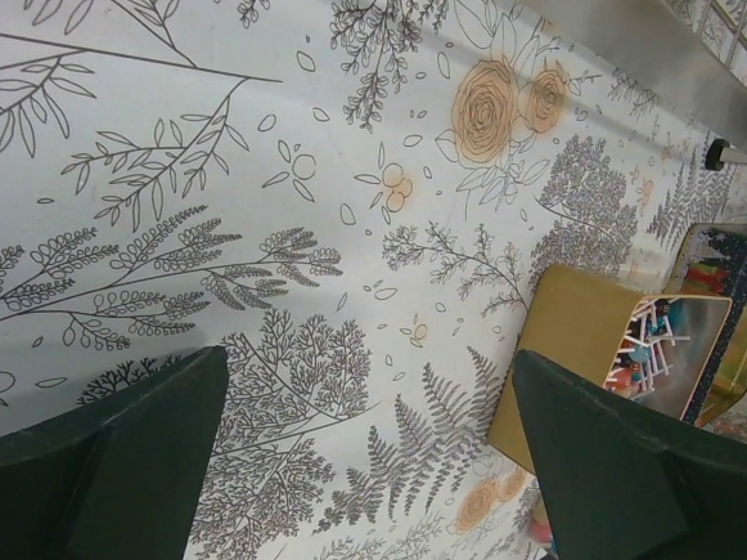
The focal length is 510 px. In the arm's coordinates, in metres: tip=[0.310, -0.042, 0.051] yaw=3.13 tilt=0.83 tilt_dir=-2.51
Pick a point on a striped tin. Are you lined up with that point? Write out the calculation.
Striped tin: pixel (674, 354)
Spot straight below the gripper: (302, 319)
Offset right in the picture: about 0.318 m
Offset up in the picture: about -0.121 m
Picture right, in the arm's axes = (cos(yaw), sin(yaw)) = (cos(3.13), sin(3.13)) = (-1.000, 0.012)
Picture up, in the arm's axes = (-sin(yaw), cos(yaw)) = (-0.012, -1.000)
Move = offset right * picture right + offset up * picture up = 0.318 * (-1.000, 0.012) + (-0.121) * (-0.012, -1.000) = (-0.317, 0.125) m
New position = tip + move = (0.310, -0.042) + (-0.317, 0.125) = (-0.007, 0.083) m
Length of the move = sqrt((-0.317)^2 + 0.125^2) = 0.341 m
Lined up (within 0.02 m)? 0.341 >= 0.02, so no
